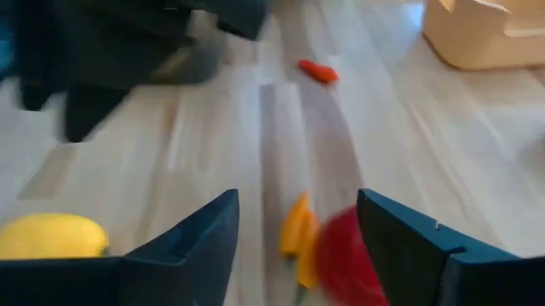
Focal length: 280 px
Which lies at a shorter distance from the camera: the point at (387, 100) or the point at (83, 89)?
A. the point at (83, 89)
B. the point at (387, 100)
A. the point at (83, 89)
Note to self: check how much farther the point at (183, 81) is from the camera than the point at (313, 201).
A. 90mm
B. 146mm
A. 90mm
How far into the scene is the point at (93, 195), counting from the camera?
A. 238mm
B. 50mm
C. 23mm
D. 109mm
A. 238mm
Which is at a greater distance from the camera, the point at (44, 39) or the point at (277, 116)?
A. the point at (277, 116)
B. the point at (44, 39)
A. the point at (277, 116)
Can you estimate how far the point at (83, 89) is from the point at (313, 201)?
A. 253mm
B. 171mm
B. 171mm
